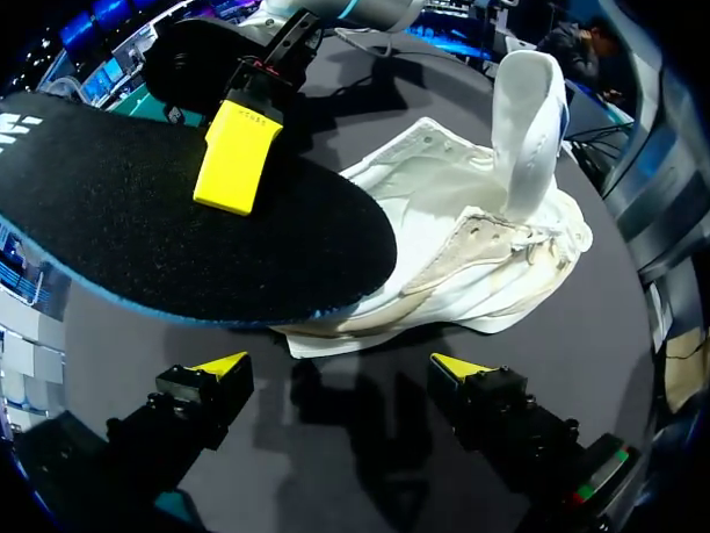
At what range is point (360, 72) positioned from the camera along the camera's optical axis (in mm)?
366

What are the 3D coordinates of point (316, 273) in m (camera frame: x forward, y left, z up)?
(0.082, 0.013, -0.002)

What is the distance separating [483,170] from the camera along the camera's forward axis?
0.122 metres

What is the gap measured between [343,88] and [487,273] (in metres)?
0.391

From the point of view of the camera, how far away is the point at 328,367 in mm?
174

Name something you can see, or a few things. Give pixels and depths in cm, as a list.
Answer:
- insole [187,237]: 5.7 cm
- shoe [475,246]: 9.3 cm

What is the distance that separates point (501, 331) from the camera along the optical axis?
17.0 centimetres

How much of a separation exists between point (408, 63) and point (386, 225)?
1.632 ft

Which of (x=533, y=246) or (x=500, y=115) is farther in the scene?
(x=533, y=246)

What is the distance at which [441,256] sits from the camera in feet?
0.298

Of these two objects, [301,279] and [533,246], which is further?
[533,246]

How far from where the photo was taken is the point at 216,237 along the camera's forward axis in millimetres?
64

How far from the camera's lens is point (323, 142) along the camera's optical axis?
0.275m

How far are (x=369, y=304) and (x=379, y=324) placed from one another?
0.013 metres

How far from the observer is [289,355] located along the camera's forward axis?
0.179 metres

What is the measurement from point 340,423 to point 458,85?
1.713 ft

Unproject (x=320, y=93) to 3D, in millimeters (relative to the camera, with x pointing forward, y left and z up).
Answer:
(337, 57, 291)

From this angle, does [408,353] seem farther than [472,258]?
Yes
